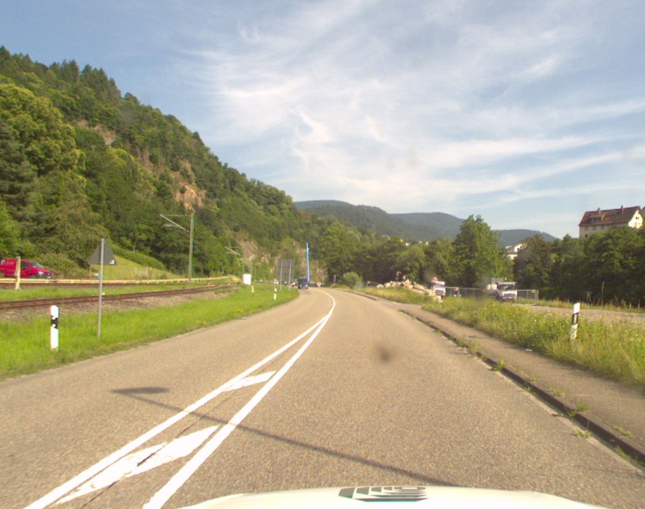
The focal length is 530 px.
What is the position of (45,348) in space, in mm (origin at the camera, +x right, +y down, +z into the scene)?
(-5779, 1987, 11873)

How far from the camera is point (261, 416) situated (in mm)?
6485

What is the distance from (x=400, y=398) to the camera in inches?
286

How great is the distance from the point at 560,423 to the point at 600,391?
1.82 m

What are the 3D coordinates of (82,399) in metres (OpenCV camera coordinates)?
(-3.36, 2.05, 7.86)

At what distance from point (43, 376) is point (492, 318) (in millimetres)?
13259

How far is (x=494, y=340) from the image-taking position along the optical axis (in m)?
13.9

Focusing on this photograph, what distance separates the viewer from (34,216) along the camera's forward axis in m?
72.8

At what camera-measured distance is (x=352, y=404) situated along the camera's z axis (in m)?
6.92

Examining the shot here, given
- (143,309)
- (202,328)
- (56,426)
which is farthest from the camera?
(143,309)

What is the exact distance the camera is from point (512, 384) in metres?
7.99

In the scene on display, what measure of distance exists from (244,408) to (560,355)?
6468mm

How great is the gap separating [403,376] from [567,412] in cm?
337

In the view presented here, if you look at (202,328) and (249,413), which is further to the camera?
(202,328)

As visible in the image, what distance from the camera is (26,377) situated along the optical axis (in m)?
9.75

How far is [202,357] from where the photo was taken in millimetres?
12162

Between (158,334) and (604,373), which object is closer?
(604,373)

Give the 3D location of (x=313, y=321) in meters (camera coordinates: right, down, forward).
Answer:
(-0.25, 2.99, 23.94)

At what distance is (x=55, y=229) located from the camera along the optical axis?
81.2 meters

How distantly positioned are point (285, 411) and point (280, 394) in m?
1.07

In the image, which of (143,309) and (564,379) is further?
(143,309)

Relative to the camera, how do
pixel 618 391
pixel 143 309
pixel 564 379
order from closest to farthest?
pixel 618 391 < pixel 564 379 < pixel 143 309

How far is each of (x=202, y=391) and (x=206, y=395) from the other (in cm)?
38
